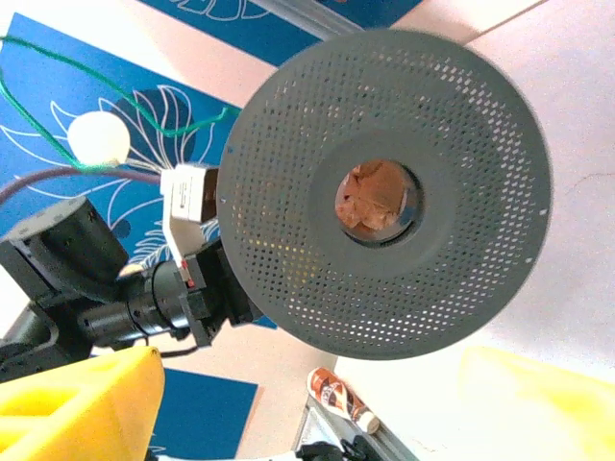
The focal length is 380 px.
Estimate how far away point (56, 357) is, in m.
0.287
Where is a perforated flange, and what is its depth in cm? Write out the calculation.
Pixel: (408, 98)
Edge pixels: (218, 194), (550, 194)
Size in pixels = 550 - 218 = 332 px
Physical size ≈ 19.7 cm
Depth = focal length · physical size / size in pixels = 380 · 19.7 / 332 = 22.5 cm
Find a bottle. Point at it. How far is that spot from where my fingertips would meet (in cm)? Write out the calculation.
Where the fingertips would meet: pixel (311, 365), depth ≈ 9.4 cm
Bottle: pixel (325, 386), depth ≈ 70.7 cm
Ahead = object depth - fingertip depth = 70.7 - 9.4 = 61.3 cm
Right of the fingertips ≈ 3.6 cm
Down from the fingertips ≈ 26.0 cm
Distance = √(ahead² + right² + down²) = √(61.3² + 3.6² + 26.0²) = 66.7 cm
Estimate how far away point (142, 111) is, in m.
0.688
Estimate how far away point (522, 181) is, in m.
0.219
